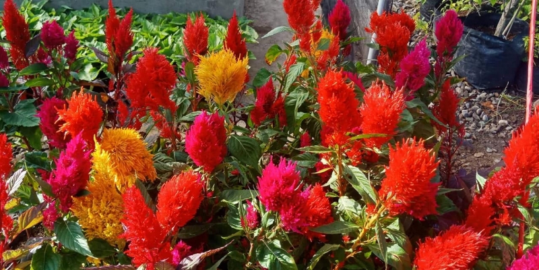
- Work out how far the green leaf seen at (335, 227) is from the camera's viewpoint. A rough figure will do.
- 41 inches
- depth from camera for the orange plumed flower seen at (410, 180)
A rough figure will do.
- 35 inches
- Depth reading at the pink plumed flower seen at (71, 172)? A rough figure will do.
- 38 inches
